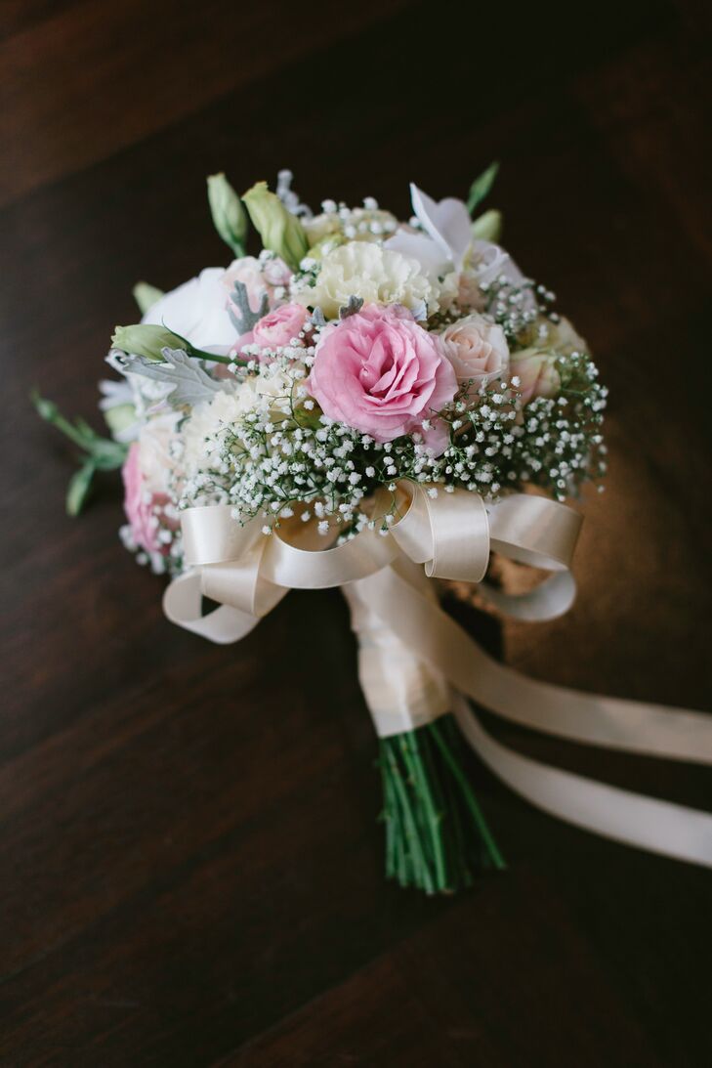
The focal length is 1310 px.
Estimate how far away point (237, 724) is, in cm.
73.5
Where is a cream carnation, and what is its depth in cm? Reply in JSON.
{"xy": [368, 279], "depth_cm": 60.7}
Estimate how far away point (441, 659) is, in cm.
72.0
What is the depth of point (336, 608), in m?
0.754
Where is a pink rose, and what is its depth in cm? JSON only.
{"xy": [382, 375], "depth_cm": 58.3}
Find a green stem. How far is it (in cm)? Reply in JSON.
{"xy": [427, 804], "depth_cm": 71.1}
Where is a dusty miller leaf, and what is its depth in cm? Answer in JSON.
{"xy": [180, 377], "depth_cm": 61.5}
